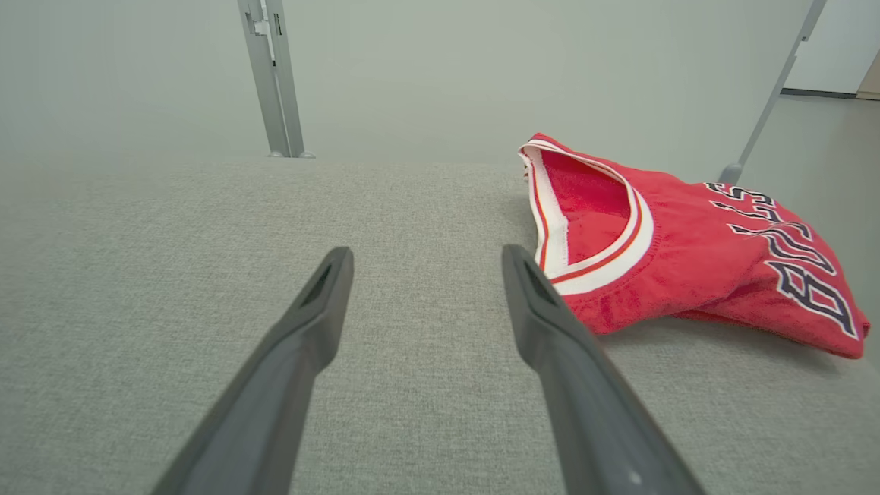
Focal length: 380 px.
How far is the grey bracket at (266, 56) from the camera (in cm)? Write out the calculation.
True span ~ 7.6 cm
Edges: (250, 60), (288, 53)
Apparent span = sqrt((288 - 250)**2 + (60 - 53)**2) = 39 px
Distance from the camera = focal length * true span / apparent span = 380 * 7.6 / 39 = 74.1 cm
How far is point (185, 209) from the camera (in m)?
0.339
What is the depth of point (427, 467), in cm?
17.3
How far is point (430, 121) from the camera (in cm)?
76.3
